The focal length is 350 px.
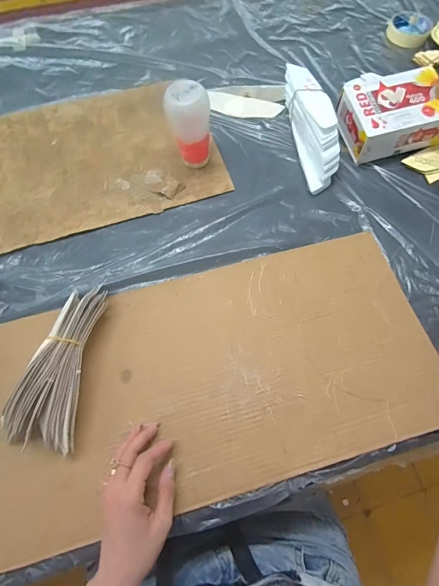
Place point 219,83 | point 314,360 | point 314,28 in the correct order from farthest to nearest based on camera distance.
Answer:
point 314,28 > point 219,83 > point 314,360

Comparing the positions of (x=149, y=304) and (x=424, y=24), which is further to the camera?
(x=424, y=24)

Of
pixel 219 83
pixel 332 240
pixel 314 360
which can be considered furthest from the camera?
pixel 219 83

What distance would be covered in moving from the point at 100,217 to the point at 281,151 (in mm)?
325

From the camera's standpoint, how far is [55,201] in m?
0.566

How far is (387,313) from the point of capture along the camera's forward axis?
1.575 feet

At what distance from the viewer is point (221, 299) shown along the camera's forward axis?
499mm

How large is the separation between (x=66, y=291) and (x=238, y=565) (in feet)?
1.404

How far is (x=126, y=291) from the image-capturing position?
1.655 ft

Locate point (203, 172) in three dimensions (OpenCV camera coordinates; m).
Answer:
(-0.027, -0.200, 0.586)

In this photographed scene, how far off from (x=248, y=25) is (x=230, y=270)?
1.875 feet

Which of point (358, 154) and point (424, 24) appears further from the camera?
point (424, 24)

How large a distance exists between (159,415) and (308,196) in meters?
0.398

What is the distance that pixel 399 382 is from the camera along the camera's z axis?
17.41 inches

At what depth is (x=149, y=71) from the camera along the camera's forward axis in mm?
701

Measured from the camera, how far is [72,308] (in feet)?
1.483

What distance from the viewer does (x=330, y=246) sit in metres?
0.530

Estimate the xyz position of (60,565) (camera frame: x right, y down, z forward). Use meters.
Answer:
(-0.170, 0.292, 0.385)

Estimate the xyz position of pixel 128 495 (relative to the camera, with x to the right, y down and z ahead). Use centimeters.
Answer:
(-9.1, 20.4, 36.0)

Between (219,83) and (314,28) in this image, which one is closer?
(219,83)

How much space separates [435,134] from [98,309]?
60.3 centimetres

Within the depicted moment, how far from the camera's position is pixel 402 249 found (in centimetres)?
52.2

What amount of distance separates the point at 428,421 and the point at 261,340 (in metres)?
0.221
